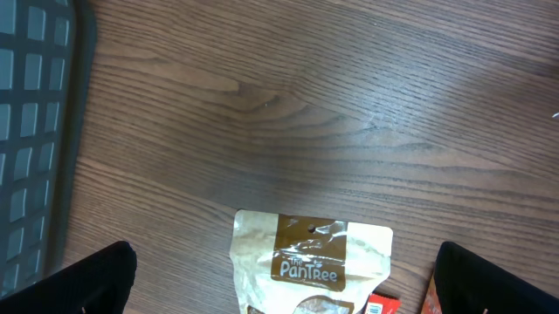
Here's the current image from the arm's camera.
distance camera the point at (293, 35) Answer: 25.5 cm
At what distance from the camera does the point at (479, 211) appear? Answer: 26.7 cm
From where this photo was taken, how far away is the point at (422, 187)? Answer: 26.8 cm
